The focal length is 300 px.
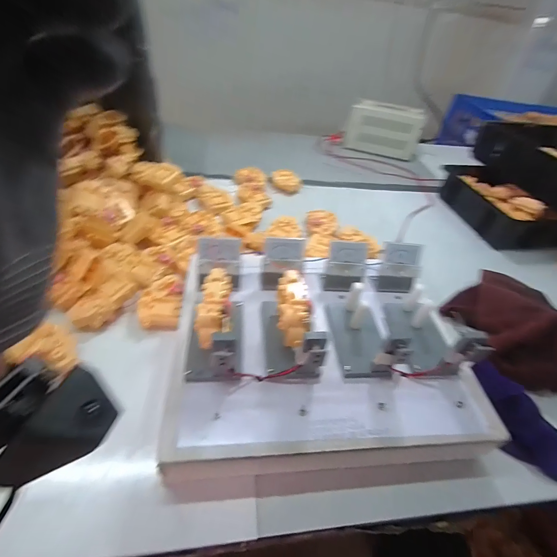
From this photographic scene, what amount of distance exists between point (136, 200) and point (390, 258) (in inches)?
19.98

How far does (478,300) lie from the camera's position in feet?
1.911

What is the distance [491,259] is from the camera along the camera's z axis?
2.530ft

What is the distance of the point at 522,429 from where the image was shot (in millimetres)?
403

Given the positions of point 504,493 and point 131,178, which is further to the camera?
point 131,178

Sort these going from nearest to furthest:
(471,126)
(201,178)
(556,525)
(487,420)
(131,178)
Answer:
(487,420)
(131,178)
(201,178)
(556,525)
(471,126)

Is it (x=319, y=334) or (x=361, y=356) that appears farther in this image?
(x=361, y=356)

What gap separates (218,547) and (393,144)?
3.842ft

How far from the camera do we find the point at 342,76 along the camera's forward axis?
1.361 m

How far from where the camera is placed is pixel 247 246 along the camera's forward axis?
599mm

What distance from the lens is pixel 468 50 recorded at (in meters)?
2.035

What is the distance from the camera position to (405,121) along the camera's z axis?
1.030m

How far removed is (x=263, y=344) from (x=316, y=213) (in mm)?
429

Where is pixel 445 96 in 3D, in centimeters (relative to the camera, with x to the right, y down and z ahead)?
(118.7, -129.9, 217.0)

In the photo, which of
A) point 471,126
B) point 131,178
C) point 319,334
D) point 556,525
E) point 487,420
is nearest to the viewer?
point 319,334

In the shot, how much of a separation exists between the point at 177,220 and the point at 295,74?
3.790 feet

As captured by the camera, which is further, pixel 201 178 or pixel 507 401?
pixel 201 178

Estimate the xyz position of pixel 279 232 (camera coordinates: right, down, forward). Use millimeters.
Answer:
(3, -101, 664)

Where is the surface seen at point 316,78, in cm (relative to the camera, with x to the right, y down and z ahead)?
(17.3, -91.2, 138.8)

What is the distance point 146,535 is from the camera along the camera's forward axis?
33.1 cm

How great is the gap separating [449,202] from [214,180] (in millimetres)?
668

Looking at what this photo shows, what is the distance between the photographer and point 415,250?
0.497 m

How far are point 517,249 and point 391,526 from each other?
729 mm
